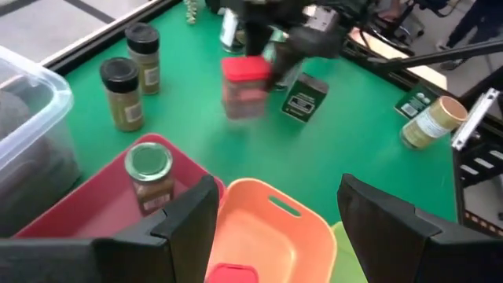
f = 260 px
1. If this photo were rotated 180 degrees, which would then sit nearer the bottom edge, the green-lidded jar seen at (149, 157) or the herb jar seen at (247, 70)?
the herb jar
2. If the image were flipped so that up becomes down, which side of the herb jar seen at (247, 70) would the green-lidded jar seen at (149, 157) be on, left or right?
left
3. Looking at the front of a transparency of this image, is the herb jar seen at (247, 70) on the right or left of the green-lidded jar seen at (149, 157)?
right
